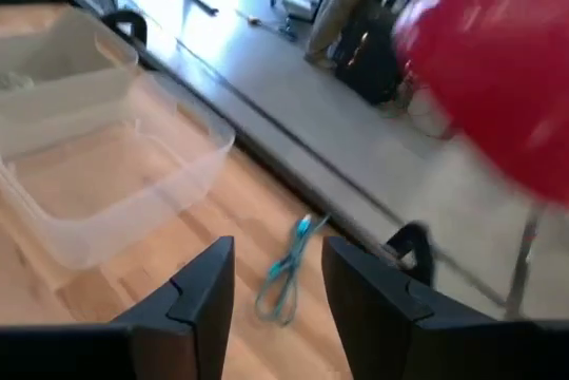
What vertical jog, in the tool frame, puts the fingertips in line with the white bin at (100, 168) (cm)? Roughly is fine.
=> Down by 5 cm
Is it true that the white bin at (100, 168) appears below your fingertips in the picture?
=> No
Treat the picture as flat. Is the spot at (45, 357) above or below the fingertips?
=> Below
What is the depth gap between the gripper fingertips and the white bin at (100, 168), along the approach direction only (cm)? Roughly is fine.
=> Approximately 27 cm
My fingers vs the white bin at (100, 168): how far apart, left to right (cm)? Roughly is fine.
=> Left by 18 cm
